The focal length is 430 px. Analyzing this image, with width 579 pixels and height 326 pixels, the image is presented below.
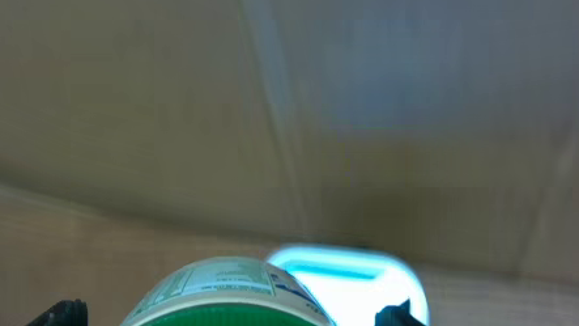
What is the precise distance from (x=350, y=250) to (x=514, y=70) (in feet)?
0.553

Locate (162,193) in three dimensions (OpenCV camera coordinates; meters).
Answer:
(-0.105, 0.025, 0.341)

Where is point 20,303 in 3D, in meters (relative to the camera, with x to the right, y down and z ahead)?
(-0.248, 0.129, 0.358)

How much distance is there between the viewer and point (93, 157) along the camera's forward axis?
1.094 feet

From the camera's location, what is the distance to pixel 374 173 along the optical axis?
252 mm

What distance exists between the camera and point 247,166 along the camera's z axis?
281 millimetres

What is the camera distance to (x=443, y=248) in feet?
0.932

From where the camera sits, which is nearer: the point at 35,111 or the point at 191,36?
the point at 191,36

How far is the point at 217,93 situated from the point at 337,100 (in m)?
0.069

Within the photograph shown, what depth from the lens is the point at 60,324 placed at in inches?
2.98

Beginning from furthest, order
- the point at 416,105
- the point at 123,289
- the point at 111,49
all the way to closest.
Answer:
the point at 123,289 → the point at 111,49 → the point at 416,105

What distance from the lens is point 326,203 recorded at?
284 mm

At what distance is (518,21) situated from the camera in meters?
0.174

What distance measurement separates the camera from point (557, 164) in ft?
0.707

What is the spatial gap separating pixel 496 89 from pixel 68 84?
25.4 cm

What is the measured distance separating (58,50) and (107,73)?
0.117 feet

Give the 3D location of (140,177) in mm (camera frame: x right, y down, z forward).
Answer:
(-121, 12, 332)

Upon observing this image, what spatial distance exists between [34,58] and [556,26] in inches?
11.31

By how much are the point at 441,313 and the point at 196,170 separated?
0.630ft

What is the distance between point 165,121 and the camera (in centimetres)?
27.2

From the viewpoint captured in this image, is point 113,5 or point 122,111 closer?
point 113,5

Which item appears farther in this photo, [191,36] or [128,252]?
[128,252]

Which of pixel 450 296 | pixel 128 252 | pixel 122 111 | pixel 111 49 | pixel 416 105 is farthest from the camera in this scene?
pixel 128 252
